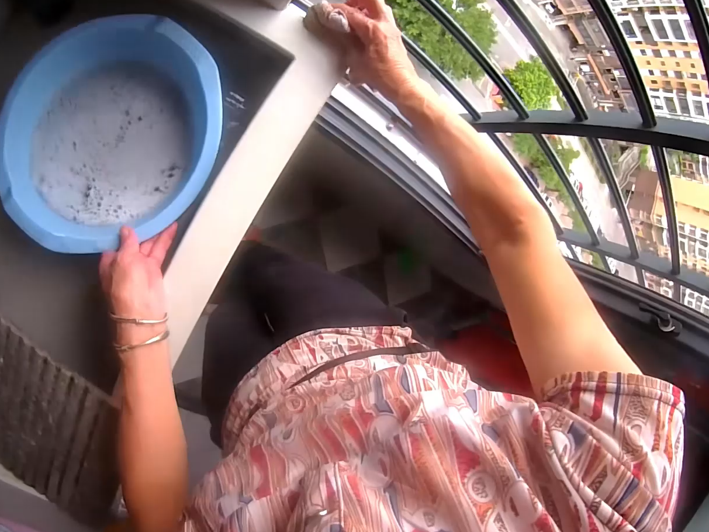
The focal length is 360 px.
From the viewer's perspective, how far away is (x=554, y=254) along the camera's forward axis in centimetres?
26.3

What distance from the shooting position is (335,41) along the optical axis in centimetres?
34.3

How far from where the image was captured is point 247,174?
0.355 meters

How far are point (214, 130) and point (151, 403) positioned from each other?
0.957ft

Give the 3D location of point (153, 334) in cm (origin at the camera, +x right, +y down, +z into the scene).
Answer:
(-19.1, 6.5, 30.2)

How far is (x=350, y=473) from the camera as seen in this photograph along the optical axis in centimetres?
18.0

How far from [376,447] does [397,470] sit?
0.86 inches

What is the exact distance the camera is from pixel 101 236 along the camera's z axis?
12.71 inches

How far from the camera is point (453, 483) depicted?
148 mm

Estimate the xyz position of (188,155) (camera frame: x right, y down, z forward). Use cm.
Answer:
(-19.9, -13.8, 39.4)

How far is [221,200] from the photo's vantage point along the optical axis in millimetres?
349

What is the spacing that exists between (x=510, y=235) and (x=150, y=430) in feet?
1.233

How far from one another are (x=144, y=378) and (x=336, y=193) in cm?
122.6

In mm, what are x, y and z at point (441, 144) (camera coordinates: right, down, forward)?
(88, -119, 335)

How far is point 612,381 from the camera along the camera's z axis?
0.155 m

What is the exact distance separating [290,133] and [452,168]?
0.173 metres

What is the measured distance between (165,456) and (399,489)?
235 millimetres

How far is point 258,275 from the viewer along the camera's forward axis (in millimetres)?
704
